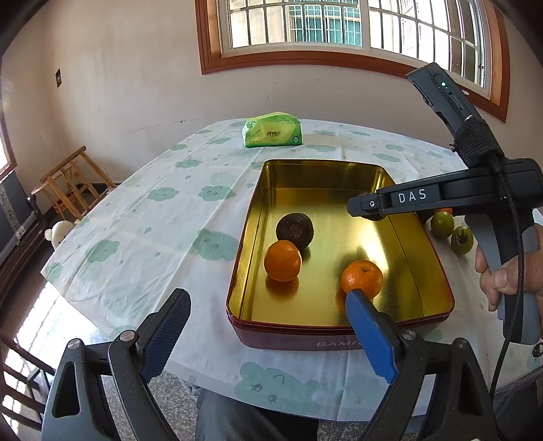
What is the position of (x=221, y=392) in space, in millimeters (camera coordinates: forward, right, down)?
(122, -38, 132)

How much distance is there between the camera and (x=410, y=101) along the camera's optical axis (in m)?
0.66

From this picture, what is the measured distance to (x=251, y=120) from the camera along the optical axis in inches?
18.84

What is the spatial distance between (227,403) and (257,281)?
13.5cm

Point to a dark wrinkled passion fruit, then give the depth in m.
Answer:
(295, 230), 0.218 m

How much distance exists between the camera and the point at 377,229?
249 mm

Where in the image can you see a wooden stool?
[70,184]

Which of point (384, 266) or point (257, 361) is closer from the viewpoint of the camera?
point (257, 361)

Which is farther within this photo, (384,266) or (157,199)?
(157,199)

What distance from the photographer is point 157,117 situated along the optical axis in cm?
106.5

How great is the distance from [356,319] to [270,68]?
99.4 centimetres

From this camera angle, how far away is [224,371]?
0.441 ft

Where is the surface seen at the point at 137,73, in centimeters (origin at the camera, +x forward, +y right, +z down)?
(88.6, -81.2, -92.7)

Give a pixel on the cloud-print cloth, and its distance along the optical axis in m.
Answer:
[158, 218], 0.288 m

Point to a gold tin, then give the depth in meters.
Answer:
[439, 274], 0.137 meters

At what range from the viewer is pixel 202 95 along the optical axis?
92.5cm

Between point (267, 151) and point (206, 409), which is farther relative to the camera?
point (267, 151)

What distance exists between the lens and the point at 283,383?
126 mm

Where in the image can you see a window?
(339, 28)

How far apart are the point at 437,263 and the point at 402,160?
377mm

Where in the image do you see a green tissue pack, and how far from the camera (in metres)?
(272, 130), 0.461 metres

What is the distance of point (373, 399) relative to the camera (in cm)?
10.5

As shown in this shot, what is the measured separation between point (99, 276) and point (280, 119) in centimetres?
46.6
